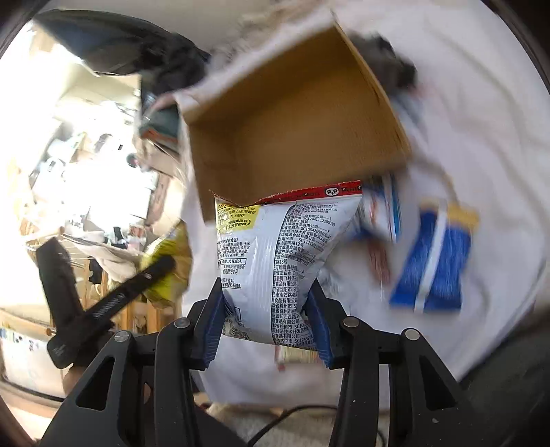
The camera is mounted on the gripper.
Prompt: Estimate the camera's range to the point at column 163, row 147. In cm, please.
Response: 65.7

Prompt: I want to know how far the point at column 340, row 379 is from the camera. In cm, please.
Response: 18.4

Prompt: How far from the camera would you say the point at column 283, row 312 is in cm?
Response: 8.9

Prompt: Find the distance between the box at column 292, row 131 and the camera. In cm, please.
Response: 31.2

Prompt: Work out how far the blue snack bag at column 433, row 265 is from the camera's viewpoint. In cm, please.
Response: 14.6

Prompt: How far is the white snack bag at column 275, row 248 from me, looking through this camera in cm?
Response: 9.8

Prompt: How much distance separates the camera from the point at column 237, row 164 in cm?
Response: 38.9

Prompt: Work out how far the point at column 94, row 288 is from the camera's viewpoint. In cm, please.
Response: 171.2

